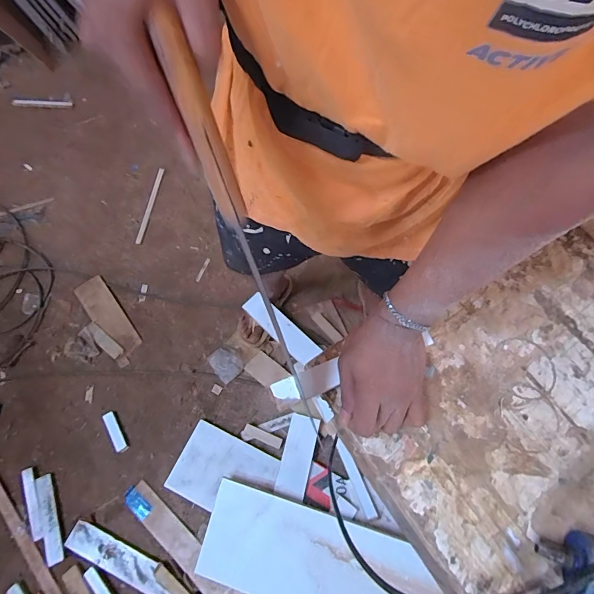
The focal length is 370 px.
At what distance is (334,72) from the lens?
23.7cm

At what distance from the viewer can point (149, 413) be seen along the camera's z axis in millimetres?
1146

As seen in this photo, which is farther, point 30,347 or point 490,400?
point 30,347

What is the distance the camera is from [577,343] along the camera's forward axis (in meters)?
0.462

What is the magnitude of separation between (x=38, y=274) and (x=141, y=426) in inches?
26.91

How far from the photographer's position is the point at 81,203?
4.801 feet

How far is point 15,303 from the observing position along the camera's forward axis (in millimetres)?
1278

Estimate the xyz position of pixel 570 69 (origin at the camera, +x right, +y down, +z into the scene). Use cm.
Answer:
(12.2, -10.2, 16.7)

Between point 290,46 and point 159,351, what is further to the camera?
point 159,351

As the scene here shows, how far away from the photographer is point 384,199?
0.391 m

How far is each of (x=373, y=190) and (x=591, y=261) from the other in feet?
1.155

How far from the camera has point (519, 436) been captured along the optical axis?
41.6 centimetres

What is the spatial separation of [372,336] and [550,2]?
0.301 metres

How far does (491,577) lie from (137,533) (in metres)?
0.989

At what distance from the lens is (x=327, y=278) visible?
4.426 feet

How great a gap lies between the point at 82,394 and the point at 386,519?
3.179 feet

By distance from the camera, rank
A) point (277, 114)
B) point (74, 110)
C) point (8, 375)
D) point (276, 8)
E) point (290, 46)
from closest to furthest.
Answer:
point (276, 8), point (290, 46), point (277, 114), point (8, 375), point (74, 110)

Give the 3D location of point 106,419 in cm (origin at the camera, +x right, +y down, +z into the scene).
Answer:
(-57.5, 37.1, 112.8)

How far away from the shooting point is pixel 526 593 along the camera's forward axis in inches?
13.95

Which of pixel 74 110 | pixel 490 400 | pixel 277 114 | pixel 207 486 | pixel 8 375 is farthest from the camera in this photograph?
pixel 74 110

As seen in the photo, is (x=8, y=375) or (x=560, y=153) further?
(x=8, y=375)

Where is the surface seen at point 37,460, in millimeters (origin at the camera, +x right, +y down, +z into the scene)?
(-749, 473, 1078)

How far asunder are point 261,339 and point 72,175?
105.9cm
